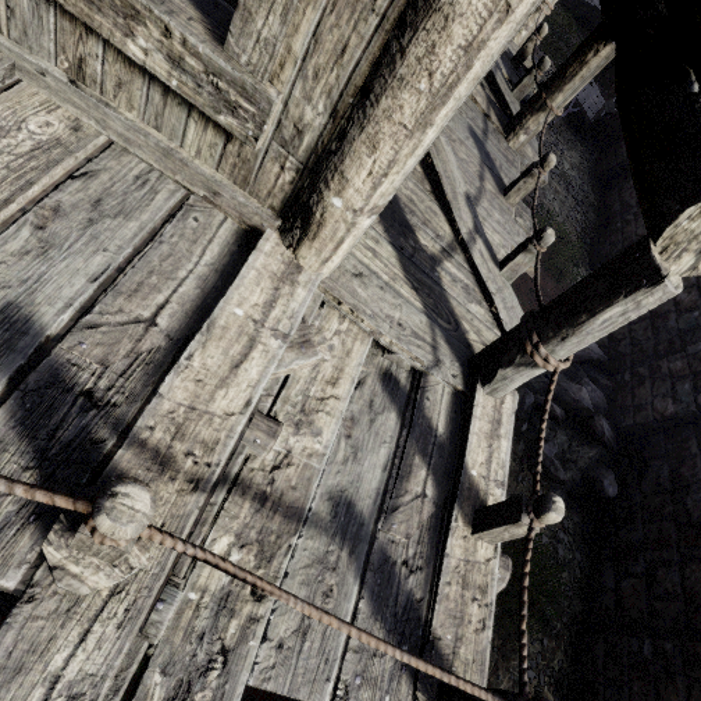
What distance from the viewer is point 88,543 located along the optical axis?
1.70 m

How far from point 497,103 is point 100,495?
786cm

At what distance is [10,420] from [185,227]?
1.44 m

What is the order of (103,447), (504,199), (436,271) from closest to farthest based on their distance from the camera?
(103,447) → (436,271) → (504,199)

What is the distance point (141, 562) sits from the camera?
6.60 ft

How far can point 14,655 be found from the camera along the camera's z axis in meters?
1.79

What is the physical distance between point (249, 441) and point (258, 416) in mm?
159

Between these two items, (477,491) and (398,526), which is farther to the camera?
(477,491)

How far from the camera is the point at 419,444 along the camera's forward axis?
3451mm

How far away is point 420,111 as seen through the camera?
2.14m

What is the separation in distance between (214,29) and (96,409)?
2.01m

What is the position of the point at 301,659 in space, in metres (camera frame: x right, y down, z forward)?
(-0.26, 1.70, 2.44)

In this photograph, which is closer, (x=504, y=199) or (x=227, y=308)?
(x=227, y=308)

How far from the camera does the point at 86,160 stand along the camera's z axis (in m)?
2.68

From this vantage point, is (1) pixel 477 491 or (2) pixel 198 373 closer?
(2) pixel 198 373

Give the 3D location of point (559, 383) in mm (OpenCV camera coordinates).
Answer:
(3815, 595, 7929)

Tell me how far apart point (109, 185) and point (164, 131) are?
0.47 m

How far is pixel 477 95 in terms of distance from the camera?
6420mm

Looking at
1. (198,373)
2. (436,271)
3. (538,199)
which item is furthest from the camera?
(538,199)

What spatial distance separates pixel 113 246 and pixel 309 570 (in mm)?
2206

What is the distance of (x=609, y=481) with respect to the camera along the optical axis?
7344 millimetres

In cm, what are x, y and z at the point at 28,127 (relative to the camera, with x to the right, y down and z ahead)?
(-179, -125, 257)

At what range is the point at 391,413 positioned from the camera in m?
3.49
